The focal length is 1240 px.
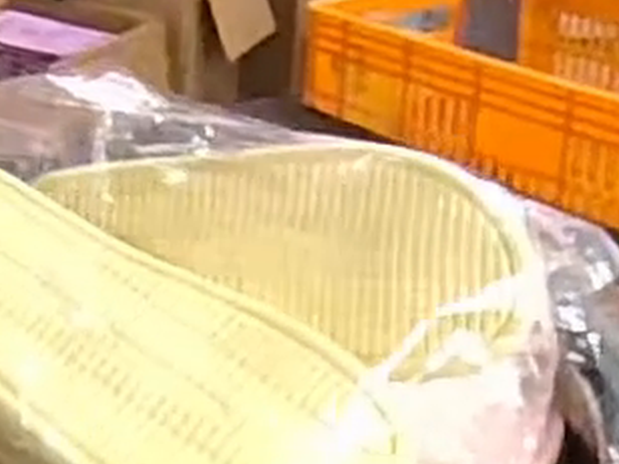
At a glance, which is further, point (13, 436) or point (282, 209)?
point (282, 209)

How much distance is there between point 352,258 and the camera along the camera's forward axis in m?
0.551

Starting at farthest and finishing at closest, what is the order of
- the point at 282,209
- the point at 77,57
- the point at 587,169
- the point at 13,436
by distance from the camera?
the point at 77,57
the point at 587,169
the point at 282,209
the point at 13,436

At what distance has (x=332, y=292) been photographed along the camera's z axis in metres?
0.544

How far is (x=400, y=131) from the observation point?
138.5 centimetres

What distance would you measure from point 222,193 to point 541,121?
751 mm

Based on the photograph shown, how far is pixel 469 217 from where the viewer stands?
0.557 m

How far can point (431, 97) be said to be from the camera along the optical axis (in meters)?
1.353

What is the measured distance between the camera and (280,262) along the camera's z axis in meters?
0.548

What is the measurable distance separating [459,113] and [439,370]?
0.846 metres

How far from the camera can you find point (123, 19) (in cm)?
288.4

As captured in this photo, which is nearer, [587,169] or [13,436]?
[13,436]

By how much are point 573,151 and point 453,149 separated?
159 millimetres

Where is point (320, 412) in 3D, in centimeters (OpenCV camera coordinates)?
(0.5, 7.1, 50.2)

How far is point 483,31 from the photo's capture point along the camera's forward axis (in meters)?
1.735

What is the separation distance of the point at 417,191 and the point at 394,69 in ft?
2.709

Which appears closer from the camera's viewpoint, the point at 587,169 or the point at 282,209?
the point at 282,209

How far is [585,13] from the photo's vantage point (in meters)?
1.687

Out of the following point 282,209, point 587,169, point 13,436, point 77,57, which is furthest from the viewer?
point 77,57

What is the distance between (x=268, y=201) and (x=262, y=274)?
34mm

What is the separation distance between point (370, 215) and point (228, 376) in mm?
100

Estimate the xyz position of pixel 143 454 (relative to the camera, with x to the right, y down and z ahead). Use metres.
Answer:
(-0.062, 0.084, 0.485)

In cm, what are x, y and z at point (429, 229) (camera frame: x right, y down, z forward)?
(5.4, -0.1, 55.5)
